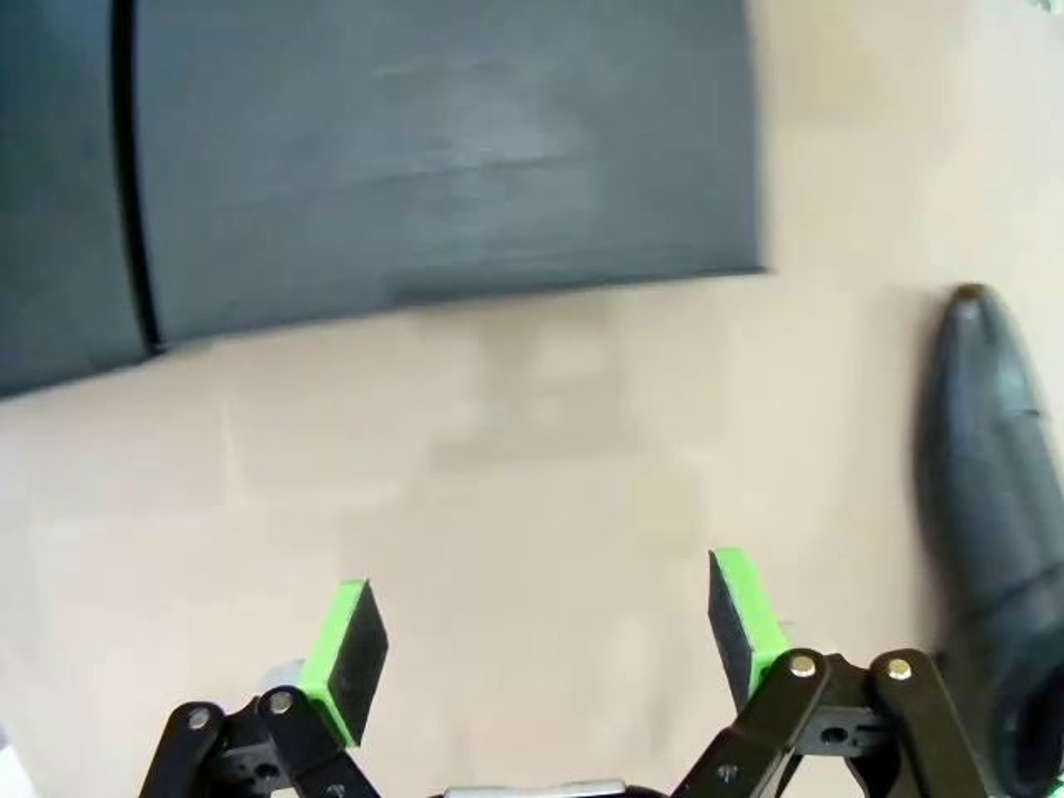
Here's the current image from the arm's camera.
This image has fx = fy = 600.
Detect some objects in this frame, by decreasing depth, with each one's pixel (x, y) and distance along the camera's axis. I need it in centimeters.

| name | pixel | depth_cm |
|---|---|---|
| black leather shoe | [990, 499] | 22.0 |
| dark gray box | [67, 308] | 17.6 |
| dark gray box | [320, 158] | 17.2 |

